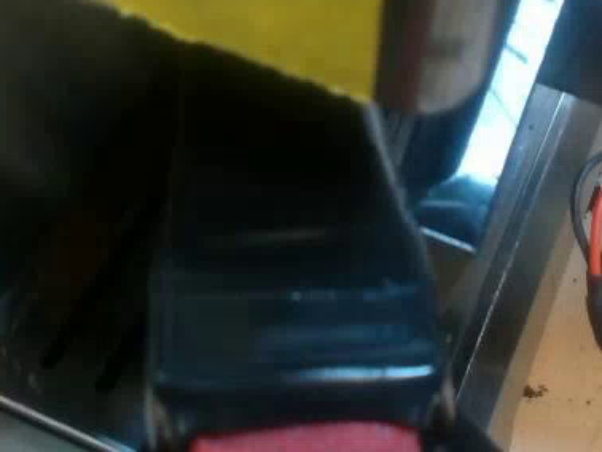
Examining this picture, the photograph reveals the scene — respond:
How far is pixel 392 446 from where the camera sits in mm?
84

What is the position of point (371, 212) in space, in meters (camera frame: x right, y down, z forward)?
(0.007, -0.001, 0.092)

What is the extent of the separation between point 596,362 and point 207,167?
0.241m

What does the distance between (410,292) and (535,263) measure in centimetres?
18.6

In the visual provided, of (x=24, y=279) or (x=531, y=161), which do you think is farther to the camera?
(x=531, y=161)

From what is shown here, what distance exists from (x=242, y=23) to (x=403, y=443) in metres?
0.039

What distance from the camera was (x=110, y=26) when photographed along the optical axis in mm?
247

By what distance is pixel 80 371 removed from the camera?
0.236m

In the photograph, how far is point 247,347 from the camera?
83mm

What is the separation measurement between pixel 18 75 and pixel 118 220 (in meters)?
0.057

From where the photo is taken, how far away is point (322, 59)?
7.1cm

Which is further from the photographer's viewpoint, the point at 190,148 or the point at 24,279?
the point at 24,279

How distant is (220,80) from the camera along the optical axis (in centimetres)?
10.4

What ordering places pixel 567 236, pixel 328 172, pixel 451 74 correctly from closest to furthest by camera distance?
1. pixel 451 74
2. pixel 328 172
3. pixel 567 236

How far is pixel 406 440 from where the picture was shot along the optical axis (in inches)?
3.36

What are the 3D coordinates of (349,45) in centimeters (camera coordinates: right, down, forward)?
(0.3, -1.3, 6.8)

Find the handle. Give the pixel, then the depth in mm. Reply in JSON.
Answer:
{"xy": [289, 287], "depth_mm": 86}

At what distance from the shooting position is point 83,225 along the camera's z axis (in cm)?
25.7
